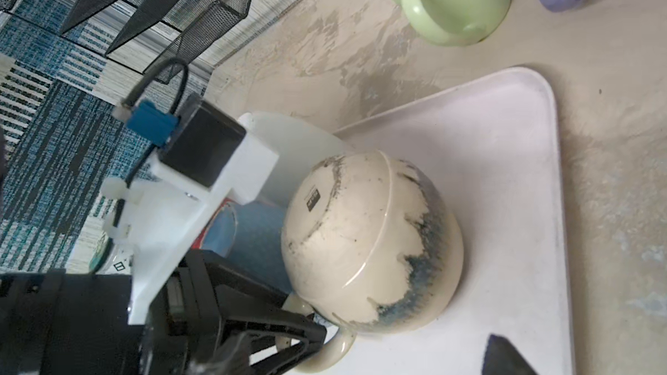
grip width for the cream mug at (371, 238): 10.2 cm
